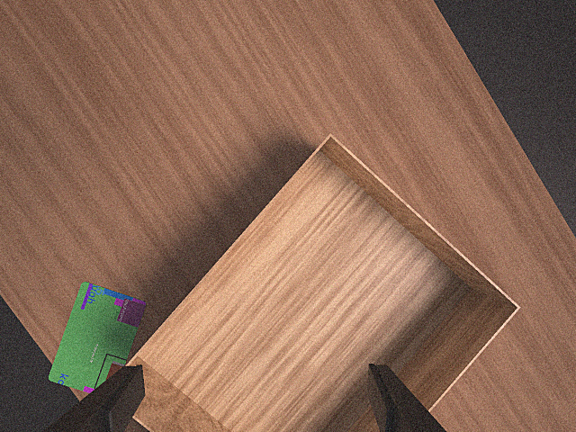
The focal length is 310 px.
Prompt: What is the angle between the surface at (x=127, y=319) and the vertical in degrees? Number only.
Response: 90

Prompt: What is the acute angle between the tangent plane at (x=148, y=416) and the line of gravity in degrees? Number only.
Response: 0

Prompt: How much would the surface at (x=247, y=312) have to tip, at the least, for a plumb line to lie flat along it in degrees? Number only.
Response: 90

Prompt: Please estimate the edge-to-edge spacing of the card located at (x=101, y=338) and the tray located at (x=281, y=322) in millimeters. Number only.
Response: 5

